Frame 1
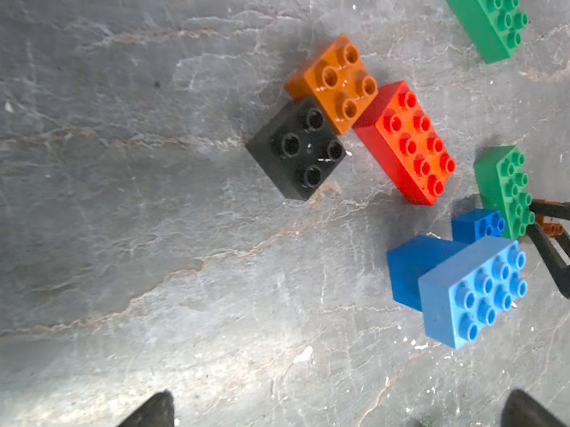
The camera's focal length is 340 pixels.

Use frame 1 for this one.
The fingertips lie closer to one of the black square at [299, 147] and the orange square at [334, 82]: the black square.
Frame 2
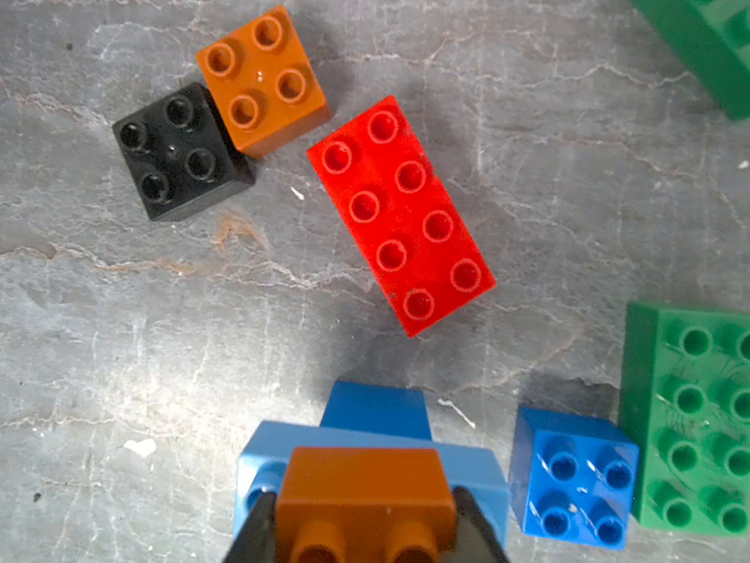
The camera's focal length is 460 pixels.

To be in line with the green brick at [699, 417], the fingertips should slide 101 mm right.
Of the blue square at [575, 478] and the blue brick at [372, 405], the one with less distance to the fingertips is the blue brick.
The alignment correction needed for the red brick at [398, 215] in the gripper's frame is 10 mm right and 34 mm up.
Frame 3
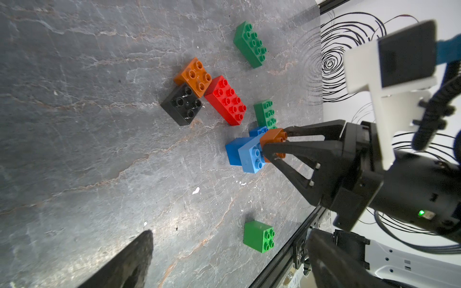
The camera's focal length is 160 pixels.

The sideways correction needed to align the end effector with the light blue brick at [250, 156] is 27 mm right.
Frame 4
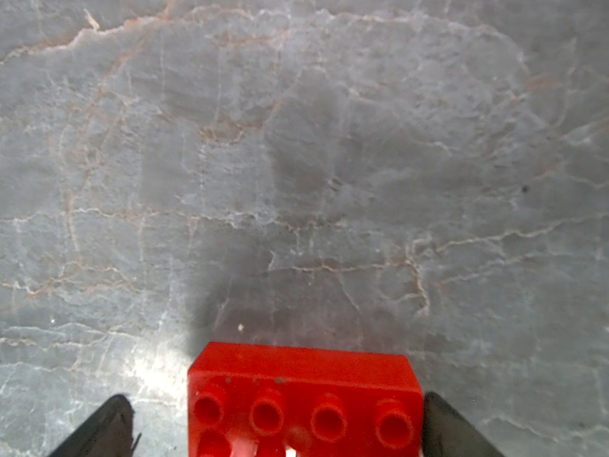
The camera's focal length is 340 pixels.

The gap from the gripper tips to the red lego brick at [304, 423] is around 9 mm.
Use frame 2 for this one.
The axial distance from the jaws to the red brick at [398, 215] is 68 mm.
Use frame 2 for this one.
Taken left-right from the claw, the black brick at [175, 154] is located 60 mm left.
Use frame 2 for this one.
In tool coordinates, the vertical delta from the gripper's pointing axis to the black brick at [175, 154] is 49 mm up.
